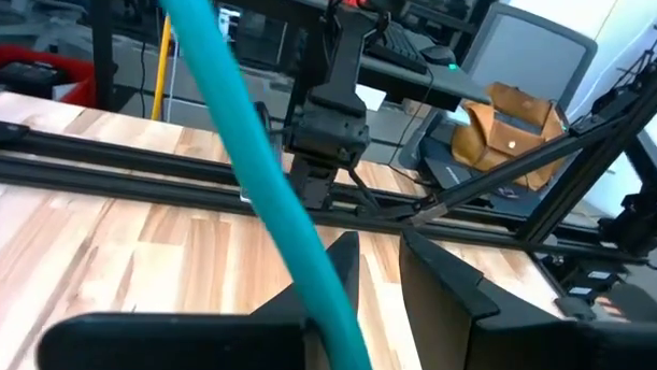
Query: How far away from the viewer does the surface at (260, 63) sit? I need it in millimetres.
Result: about 3101 millimetres
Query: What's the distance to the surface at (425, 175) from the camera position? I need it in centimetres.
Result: about 60.4 centimetres
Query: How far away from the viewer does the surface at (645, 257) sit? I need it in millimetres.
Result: about 606 millimetres
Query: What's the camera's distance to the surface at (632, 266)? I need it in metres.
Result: about 0.606 metres
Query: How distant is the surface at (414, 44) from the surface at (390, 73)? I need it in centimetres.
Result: about 20.3 centimetres
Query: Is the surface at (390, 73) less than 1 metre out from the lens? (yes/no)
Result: yes
